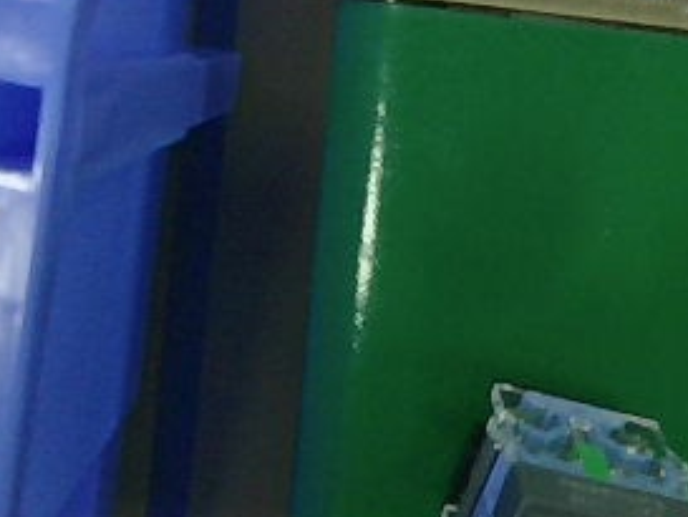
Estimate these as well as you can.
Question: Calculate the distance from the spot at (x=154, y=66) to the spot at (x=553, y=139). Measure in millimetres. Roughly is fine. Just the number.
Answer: 72

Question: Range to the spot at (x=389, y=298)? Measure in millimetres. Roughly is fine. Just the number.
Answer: 228

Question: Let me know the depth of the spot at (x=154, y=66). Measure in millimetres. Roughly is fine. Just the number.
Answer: 198

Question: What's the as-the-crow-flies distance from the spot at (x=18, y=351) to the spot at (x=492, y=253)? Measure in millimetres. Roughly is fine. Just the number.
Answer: 96

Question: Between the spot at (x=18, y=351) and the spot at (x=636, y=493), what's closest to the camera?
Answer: spot at (x=18, y=351)

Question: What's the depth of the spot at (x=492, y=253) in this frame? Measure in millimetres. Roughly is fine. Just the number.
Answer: 223

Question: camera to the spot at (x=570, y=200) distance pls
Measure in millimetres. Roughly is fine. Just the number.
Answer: 218

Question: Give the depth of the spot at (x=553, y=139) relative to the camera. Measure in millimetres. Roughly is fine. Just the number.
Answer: 216

